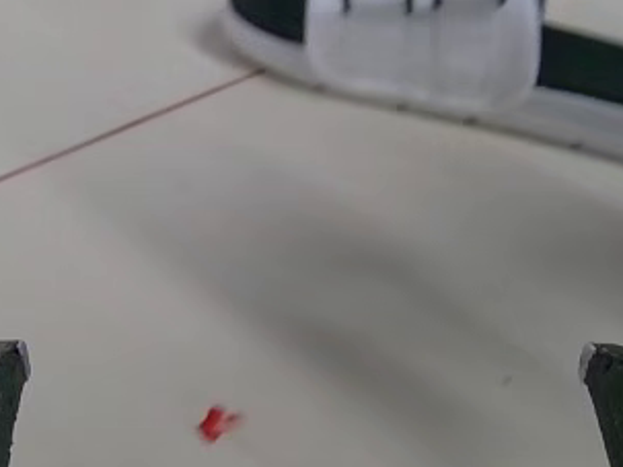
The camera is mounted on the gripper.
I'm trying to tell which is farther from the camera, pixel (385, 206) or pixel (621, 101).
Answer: pixel (621, 101)
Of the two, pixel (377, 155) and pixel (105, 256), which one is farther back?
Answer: pixel (377, 155)
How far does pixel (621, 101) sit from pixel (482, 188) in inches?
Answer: 3.2 inches
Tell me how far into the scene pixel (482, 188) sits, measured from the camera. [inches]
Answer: 14.2 inches
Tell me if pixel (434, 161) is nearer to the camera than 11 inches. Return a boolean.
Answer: false
